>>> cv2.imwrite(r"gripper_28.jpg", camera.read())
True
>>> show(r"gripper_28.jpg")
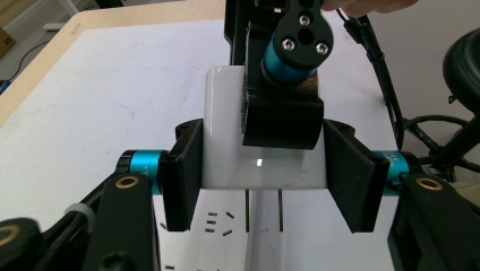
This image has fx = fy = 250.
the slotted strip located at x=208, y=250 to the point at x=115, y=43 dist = 39 cm.
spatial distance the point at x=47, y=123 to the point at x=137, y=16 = 26 cm.
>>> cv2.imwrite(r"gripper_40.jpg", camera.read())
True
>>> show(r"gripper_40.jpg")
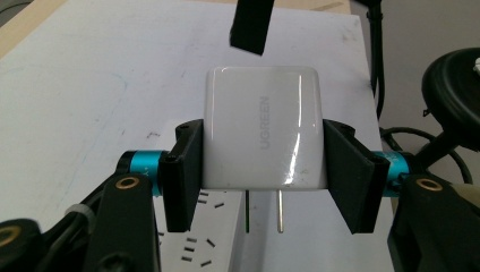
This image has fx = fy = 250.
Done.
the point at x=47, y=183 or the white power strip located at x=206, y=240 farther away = The point at x=47, y=183.
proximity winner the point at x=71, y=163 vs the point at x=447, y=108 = The point at x=71, y=163.
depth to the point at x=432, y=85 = 49 cm.
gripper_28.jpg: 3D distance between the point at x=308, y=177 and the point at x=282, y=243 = 13 cm.
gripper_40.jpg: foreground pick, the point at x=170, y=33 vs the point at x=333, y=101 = The point at x=333, y=101.
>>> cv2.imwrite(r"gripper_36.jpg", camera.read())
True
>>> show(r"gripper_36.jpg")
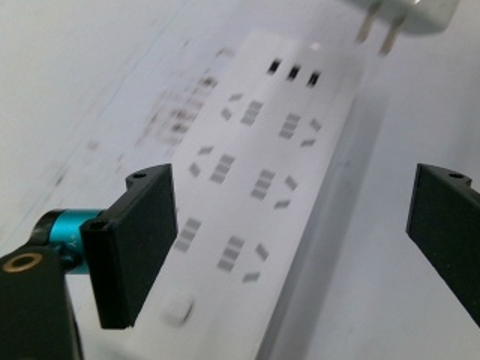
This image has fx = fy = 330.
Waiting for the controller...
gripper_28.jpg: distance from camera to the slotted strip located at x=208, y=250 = 18 cm.
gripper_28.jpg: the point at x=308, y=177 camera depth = 10 cm.
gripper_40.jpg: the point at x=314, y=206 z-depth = 22 cm.
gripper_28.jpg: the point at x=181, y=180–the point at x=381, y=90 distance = 28 cm.
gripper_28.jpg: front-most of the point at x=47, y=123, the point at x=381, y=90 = The point at x=381, y=90.
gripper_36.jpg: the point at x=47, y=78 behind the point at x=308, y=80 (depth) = 5 cm.
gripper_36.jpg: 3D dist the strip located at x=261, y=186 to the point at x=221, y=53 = 14 cm.
